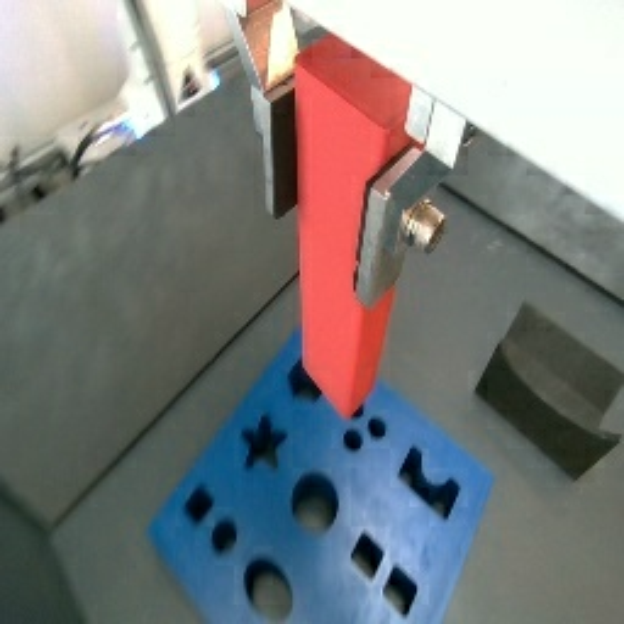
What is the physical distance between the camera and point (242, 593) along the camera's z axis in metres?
0.311

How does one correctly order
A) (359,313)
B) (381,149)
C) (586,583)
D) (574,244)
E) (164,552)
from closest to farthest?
1. (381,149)
2. (359,313)
3. (164,552)
4. (586,583)
5. (574,244)

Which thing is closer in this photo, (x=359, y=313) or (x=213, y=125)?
(x=359, y=313)

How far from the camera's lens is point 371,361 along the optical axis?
0.683 ft

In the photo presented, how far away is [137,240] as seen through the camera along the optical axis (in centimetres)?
42.3

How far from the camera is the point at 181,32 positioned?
0.541 m

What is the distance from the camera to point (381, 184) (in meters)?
0.113

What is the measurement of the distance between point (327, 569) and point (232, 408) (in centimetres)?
18.1

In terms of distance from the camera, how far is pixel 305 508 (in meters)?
0.384

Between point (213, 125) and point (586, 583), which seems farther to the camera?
point (213, 125)

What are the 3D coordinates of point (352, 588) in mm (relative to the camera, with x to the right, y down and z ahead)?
(39, 169, 312)

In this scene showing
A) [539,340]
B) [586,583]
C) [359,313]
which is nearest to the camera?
[359,313]

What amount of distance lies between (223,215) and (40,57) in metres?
0.599

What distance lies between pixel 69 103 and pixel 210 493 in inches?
31.51

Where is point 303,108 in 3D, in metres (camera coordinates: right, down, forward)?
(0.000, -0.054, 0.132)

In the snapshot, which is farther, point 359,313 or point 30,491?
point 30,491

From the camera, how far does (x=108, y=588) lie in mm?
358

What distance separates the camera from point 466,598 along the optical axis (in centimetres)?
35.1

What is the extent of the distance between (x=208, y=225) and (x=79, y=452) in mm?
234

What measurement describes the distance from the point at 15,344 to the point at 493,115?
1.417 feet

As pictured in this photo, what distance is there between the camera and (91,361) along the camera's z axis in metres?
0.400

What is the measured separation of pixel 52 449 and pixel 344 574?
0.989 ft

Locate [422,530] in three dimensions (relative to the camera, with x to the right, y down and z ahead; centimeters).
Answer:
(10.4, 14.2, 33.3)
